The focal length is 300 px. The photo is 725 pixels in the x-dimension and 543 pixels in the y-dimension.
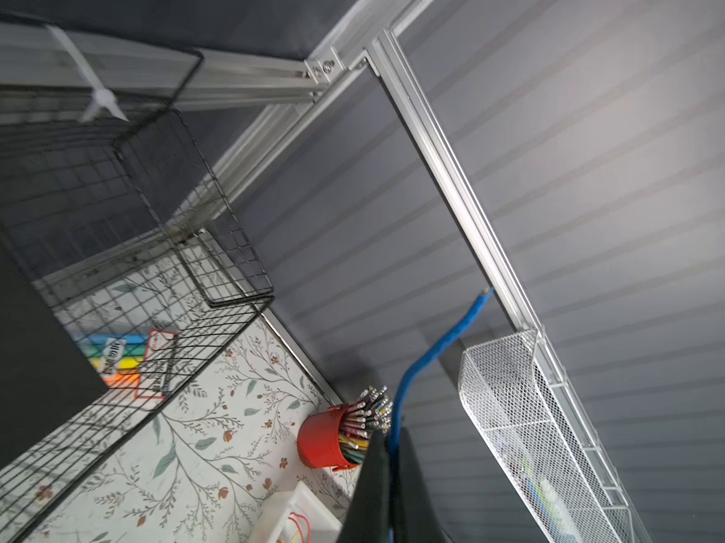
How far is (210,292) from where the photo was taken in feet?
1.928

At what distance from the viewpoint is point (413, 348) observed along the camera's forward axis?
58.5cm

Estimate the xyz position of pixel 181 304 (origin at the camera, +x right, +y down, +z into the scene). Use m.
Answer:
(-0.299, 0.052, 0.539)

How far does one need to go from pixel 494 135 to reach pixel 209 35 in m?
0.312

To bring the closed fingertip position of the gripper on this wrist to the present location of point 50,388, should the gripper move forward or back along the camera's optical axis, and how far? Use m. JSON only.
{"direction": "forward", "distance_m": 0.104}

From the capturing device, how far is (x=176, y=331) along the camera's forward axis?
1.725 ft

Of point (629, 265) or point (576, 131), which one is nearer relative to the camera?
point (576, 131)

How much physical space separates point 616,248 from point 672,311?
0.114 metres

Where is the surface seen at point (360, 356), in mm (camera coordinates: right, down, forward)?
(-1, 170, 652)

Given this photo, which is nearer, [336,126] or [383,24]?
[383,24]

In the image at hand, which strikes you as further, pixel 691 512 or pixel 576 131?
pixel 691 512

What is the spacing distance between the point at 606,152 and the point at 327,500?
0.708 meters

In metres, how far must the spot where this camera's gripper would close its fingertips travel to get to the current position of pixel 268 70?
0.335

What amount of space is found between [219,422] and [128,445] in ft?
0.383

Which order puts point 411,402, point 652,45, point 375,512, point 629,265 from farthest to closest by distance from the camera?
point 411,402, point 629,265, point 652,45, point 375,512

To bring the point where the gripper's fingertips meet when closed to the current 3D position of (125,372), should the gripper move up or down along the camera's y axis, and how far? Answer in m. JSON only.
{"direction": "down", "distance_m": 0.078}

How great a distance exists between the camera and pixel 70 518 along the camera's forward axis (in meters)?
0.377

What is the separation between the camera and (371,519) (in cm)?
6.2

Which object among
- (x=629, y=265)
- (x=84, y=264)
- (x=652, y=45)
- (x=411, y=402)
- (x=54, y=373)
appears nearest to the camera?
(x=54, y=373)

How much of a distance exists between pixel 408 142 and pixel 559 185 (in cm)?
20.4

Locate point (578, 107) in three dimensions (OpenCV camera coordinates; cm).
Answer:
(24.8, -17.6, 32.8)

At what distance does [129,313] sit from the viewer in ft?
1.599

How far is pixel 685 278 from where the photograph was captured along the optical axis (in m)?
0.352

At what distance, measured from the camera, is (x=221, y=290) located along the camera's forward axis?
60.7 centimetres

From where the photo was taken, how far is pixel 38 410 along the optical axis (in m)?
0.192

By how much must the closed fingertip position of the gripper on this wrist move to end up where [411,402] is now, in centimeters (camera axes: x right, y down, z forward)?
(10.2, 21.5, 56.1)

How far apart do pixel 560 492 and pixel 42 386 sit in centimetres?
66.9
